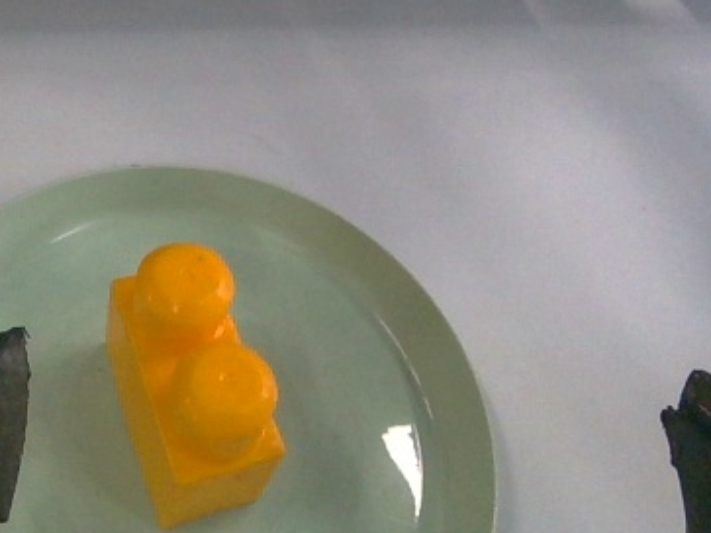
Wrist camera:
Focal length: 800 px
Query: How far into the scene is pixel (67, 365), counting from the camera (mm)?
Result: 238
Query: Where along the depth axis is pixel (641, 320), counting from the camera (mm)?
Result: 338
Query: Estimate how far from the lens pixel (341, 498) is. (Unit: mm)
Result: 243
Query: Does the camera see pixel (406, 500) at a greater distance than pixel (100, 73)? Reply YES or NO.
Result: NO
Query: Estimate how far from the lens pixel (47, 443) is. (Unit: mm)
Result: 223
